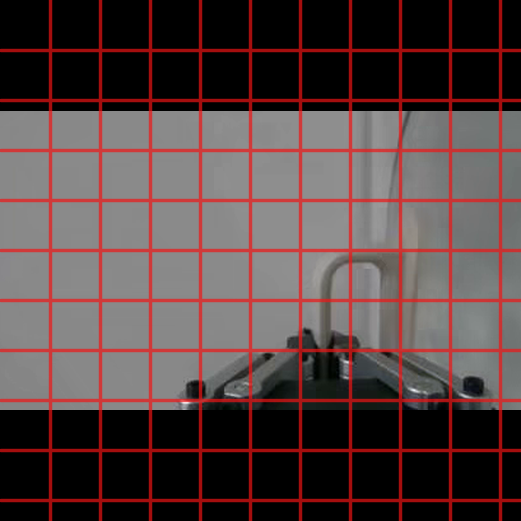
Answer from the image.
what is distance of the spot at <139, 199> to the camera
21.1 inches
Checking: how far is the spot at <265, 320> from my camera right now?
23.4 inches
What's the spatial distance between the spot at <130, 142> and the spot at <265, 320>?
11.4 inches
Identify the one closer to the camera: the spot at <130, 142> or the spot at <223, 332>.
the spot at <130, 142>
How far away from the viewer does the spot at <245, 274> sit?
22.5 inches
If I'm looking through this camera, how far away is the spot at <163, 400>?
24.5 inches
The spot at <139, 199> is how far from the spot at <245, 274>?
6.5 inches
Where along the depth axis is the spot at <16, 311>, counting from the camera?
22.6 inches
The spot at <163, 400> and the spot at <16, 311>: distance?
9.0 inches
